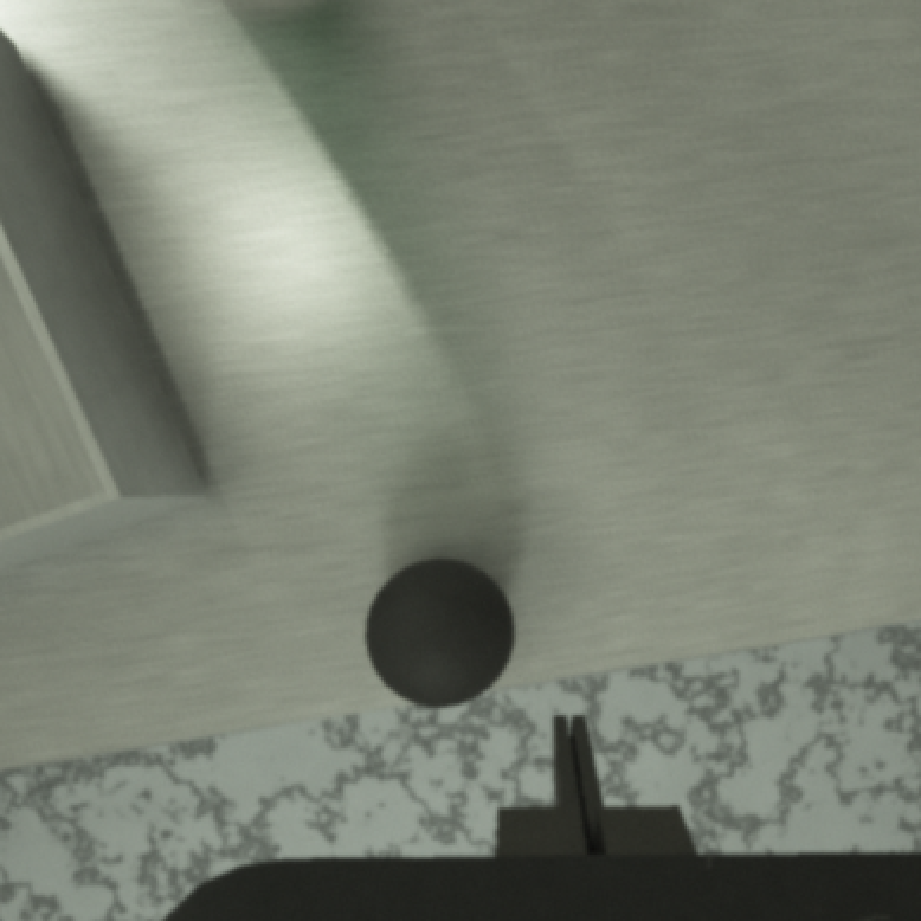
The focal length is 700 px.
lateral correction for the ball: left: 1.5 inches
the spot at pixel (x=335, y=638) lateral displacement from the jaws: left: 3.5 inches
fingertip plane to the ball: 3.2 inches
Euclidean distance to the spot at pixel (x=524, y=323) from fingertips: 7.4 inches
